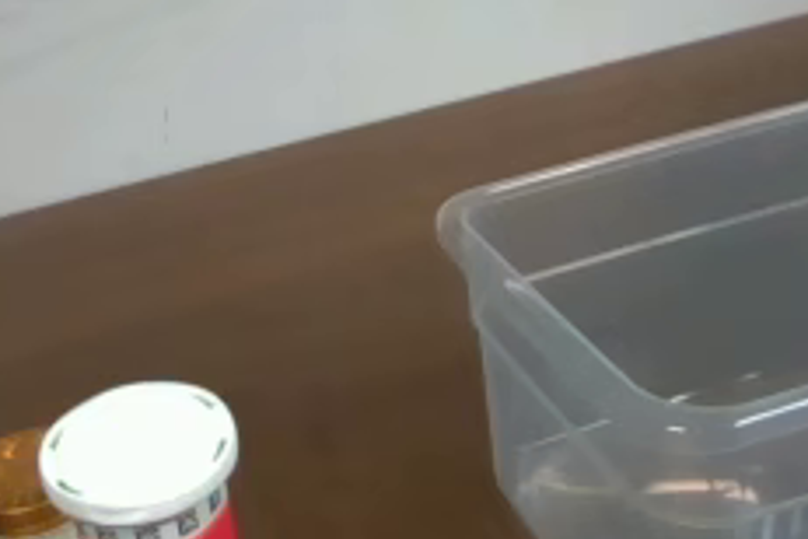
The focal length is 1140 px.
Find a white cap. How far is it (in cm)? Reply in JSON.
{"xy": [141, 446], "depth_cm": 18.4}
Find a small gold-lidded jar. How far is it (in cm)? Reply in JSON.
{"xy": [26, 537], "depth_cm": 33.1}
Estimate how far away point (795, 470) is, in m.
0.24
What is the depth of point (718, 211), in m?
0.35
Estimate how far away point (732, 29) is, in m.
0.72
